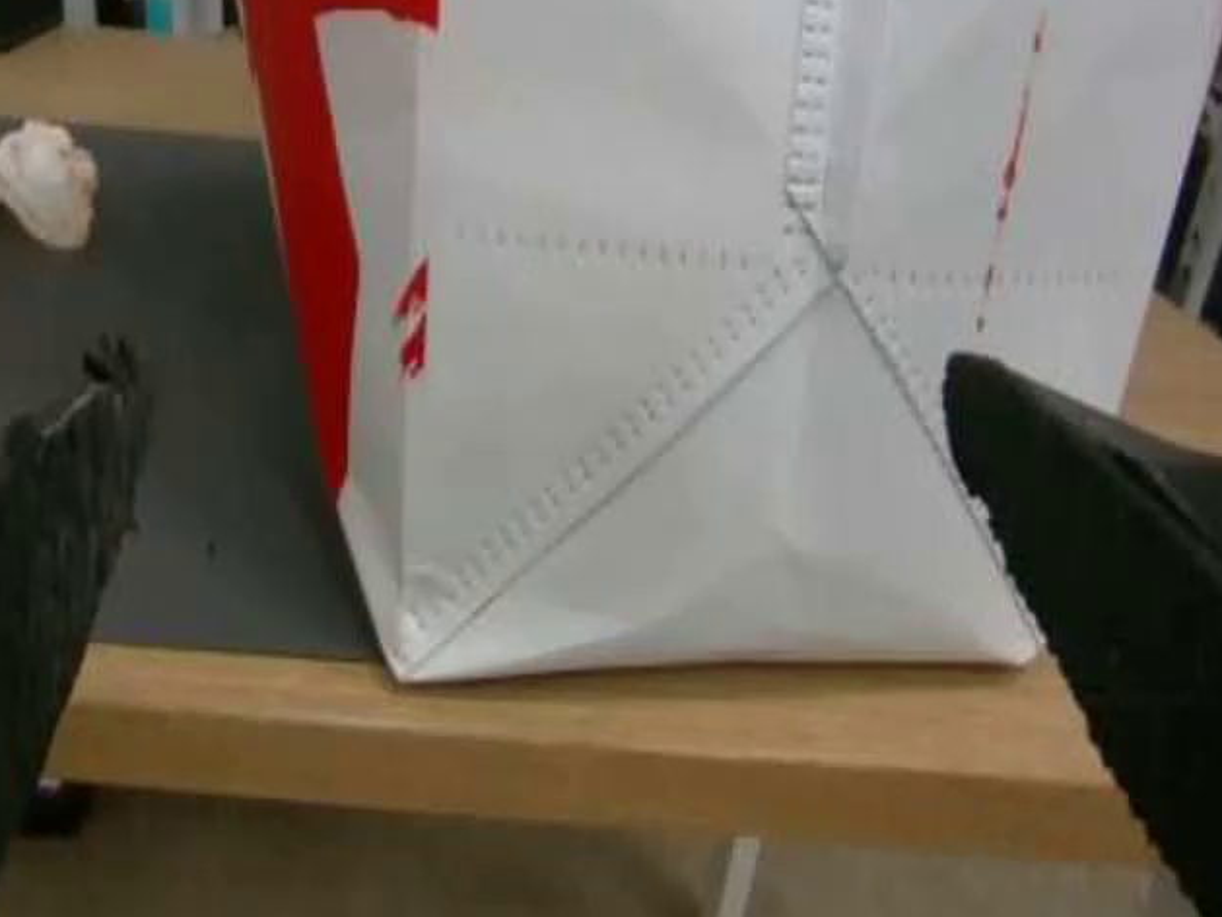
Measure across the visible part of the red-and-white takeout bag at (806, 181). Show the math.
Physical size ≈ 24.2 cm
Endpoints: (274, 181), (1178, 181)
Size in the image = 1178 − 274 = 904 px
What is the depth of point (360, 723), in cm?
25.5
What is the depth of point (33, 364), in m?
0.387
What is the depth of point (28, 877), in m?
1.110
